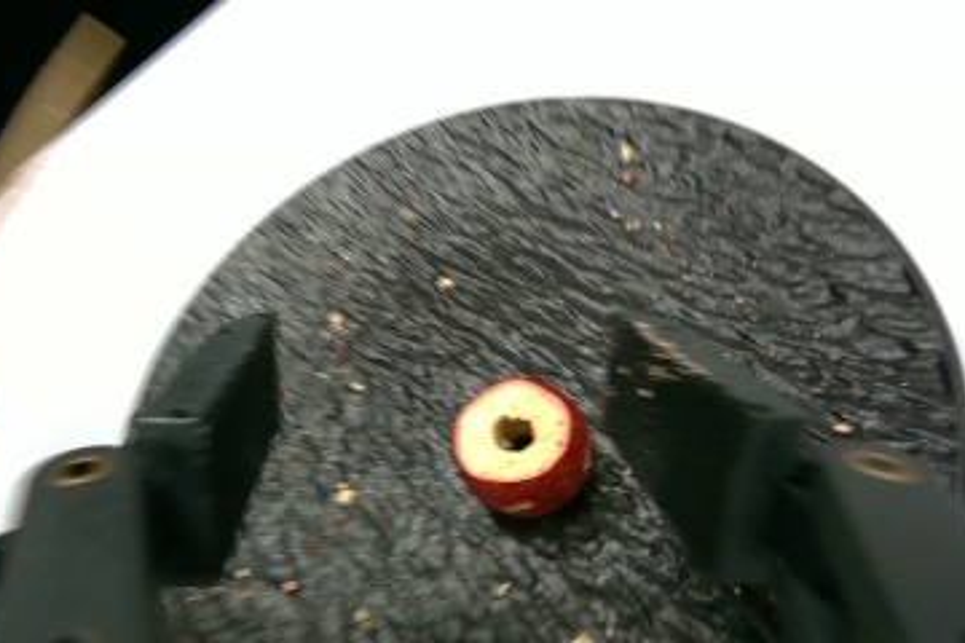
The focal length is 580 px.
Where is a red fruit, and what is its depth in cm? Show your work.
Location: (521, 440)
Edges: (474, 399), (573, 497)
Size in the image = √((573 − 474)² + (497 − 399)²) = 139 px
Actual size ≈ 3.0 cm
Depth = focal length × actual size ÷ size in the image = 580 × 3.0 ÷ 139 = 12.5 cm
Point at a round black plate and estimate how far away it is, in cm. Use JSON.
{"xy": [727, 242], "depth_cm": 14.9}
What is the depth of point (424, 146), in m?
0.21
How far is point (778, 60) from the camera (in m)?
0.20
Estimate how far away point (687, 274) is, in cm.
15.1
